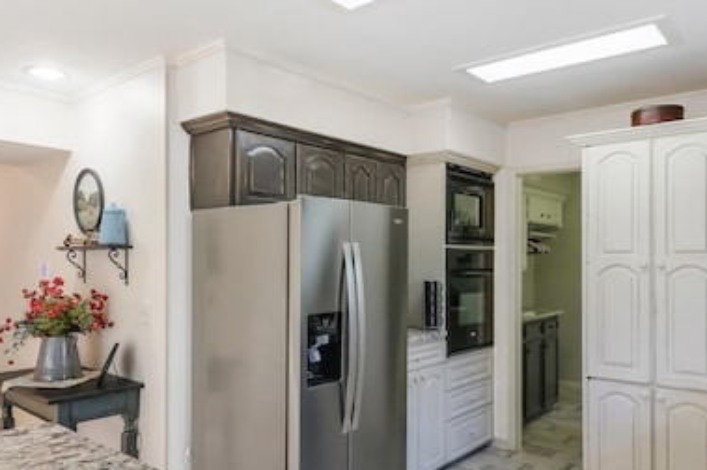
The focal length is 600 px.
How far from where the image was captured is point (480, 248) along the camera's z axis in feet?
14.3

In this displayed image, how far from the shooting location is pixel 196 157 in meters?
3.23

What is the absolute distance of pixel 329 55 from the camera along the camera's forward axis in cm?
312

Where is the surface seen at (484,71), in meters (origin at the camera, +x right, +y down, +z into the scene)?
(0.72, -0.89, 3.41)

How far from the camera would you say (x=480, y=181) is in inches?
176

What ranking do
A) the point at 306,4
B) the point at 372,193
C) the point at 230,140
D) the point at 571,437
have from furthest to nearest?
the point at 571,437, the point at 372,193, the point at 230,140, the point at 306,4

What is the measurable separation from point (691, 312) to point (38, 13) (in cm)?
348

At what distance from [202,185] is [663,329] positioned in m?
2.63

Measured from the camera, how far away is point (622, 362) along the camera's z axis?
3.40 m

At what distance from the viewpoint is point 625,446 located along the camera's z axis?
3343 millimetres

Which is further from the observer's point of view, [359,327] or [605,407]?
[605,407]

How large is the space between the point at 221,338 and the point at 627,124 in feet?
9.69

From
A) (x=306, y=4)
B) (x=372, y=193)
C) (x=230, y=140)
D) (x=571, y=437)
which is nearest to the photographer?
(x=306, y=4)

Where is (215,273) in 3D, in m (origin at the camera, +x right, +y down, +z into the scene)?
(-0.70, 0.20, 3.02)

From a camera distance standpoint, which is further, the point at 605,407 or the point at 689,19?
the point at 605,407

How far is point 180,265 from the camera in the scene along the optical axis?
3.14 m

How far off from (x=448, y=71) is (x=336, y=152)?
30.6 inches

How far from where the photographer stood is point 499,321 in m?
4.51

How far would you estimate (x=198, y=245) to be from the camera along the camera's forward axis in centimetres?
313

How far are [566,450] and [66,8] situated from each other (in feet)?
13.9

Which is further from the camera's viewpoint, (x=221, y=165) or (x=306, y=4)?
(x=221, y=165)

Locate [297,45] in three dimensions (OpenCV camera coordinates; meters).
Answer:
(-0.27, -0.91, 2.99)

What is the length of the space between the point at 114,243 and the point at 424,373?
203 cm
